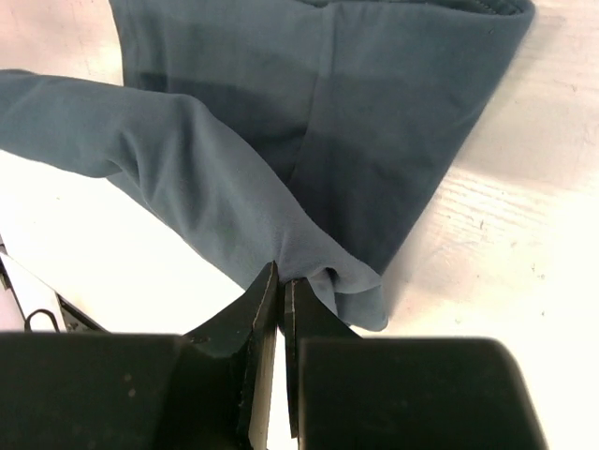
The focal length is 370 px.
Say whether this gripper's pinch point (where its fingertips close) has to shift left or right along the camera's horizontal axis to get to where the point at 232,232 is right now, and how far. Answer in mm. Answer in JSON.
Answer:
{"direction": "left", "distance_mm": 23}

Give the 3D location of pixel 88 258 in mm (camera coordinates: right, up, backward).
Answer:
(-288, -37, -496)

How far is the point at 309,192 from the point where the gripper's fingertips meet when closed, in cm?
10.2

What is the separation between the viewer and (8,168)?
0.528 m

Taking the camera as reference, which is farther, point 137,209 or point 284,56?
point 137,209

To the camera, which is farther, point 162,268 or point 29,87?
point 162,268

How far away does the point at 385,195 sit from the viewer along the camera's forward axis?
0.714 ft

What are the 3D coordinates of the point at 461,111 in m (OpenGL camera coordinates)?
(0.080, 0.059, -0.181)

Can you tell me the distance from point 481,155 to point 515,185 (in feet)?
0.074

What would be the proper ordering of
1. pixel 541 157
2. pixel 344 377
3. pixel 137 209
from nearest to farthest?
pixel 344 377 → pixel 541 157 → pixel 137 209

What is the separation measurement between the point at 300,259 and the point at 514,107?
0.425 feet

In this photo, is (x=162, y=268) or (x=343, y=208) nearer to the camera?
(x=343, y=208)

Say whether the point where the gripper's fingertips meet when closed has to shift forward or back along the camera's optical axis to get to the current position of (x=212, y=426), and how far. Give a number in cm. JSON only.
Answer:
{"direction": "back", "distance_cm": 10.3}

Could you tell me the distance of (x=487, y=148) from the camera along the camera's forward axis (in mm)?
186

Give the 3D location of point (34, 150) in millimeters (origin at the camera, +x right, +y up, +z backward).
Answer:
(-162, 49, -221)

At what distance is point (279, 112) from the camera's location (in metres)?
0.235

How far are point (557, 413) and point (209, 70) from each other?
31.5 cm

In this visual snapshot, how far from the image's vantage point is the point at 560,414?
22.0cm

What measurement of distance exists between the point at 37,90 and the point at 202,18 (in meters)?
0.110

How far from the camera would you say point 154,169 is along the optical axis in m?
0.180

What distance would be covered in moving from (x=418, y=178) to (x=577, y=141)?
0.238 ft

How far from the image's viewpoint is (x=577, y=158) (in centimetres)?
16.7

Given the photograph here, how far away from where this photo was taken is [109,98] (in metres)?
0.192

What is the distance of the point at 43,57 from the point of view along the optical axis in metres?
0.369

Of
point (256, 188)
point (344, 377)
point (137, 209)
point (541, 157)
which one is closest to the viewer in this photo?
point (344, 377)

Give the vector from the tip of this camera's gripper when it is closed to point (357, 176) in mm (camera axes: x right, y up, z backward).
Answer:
(41, 49, -72)

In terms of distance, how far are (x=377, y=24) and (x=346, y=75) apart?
0.029 metres
